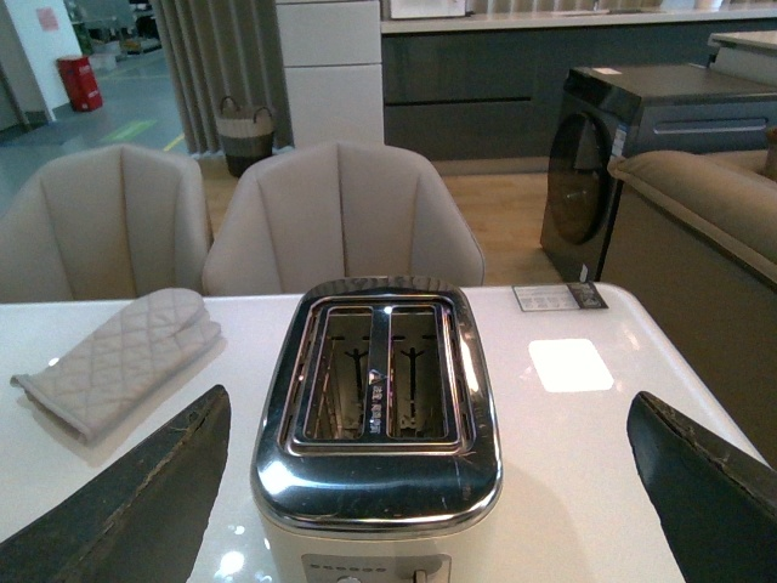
right shift needed to reach the toaster near (x=376, y=406)?
Answer: nope
by how far is the toaster near (x=376, y=406) above or below the gripper axis in the wrist cam image
In cm, please. Tell me briefly.
Answer: It's 15.4 cm down.
How far off is the toaster near (x=376, y=406) from whoever took this picture, in cm? Tell me briefly.
Answer: Close to 32.1 cm.
